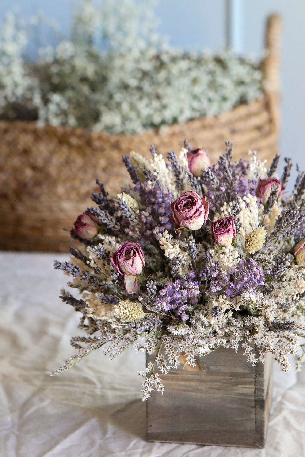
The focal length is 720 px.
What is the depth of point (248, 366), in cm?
77.8
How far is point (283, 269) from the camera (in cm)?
73.1
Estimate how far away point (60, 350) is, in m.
1.060
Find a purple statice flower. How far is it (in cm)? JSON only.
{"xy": [155, 209], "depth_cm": 76.8}
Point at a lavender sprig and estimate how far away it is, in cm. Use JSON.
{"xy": [176, 169], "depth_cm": 77.9}
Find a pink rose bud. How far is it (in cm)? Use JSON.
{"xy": [129, 264], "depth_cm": 70.9}
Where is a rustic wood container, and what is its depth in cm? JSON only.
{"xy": [213, 402], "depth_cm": 79.4}
